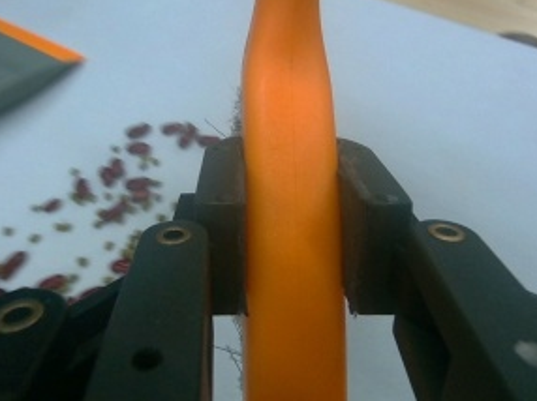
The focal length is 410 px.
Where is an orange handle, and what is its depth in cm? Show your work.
Position in the image: (295, 355)
Endpoints: (247, 176), (335, 175)
Size in the image = sqrt((335 - 247)^2 + (176 - 175)^2) = 88 px
Actual size: about 1.9 cm
Depth = focal length * actual size / size in the image = 410 * 1.9 / 88 = 8.9 cm
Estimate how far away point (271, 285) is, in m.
0.085
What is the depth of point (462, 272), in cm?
6.3
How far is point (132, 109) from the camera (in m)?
0.292
